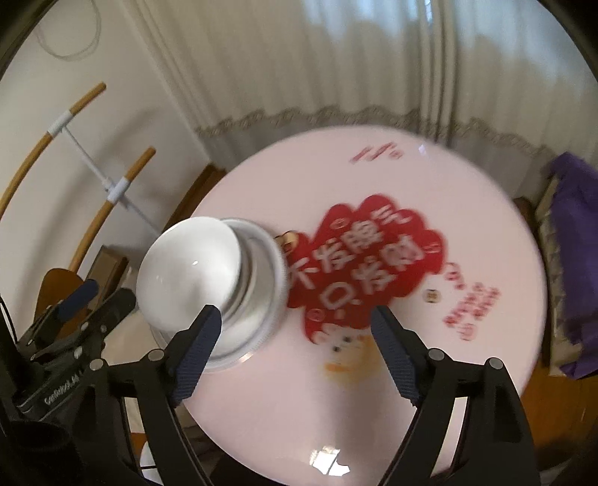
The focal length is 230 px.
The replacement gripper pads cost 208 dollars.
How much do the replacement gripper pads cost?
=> 208 dollars
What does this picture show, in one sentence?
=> A black gripper is held above a pink table with a red printed design and a stack of white dishes, with pale curtains behind it.
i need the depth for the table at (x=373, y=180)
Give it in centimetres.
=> 33.9 cm
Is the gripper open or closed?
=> The gripper is open.
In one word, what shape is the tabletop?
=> Round
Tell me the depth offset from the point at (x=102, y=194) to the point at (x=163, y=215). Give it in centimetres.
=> 55.9 cm
